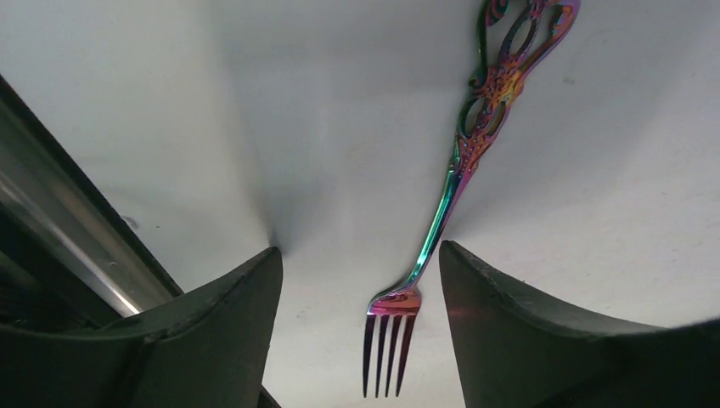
What's the distance from my viewpoint to the spot at pixel (112, 63)?
Answer:
0.09 metres.
What's the distance from my viewpoint to the spot at pixel (344, 87)?
Answer:
0.10 metres.
What's the distance from my viewpoint to the spot at pixel (517, 347)?
Answer:
0.07 metres.
What's the distance from my viewpoint to the spot at pixel (166, 274)?
Answer:
0.16 metres.
What's the distance from my viewpoint to the spot at pixel (475, 294)?
Answer:
0.10 metres.
What's the distance from my viewpoint to the spot at pixel (188, 337)?
Answer:
0.07 metres.
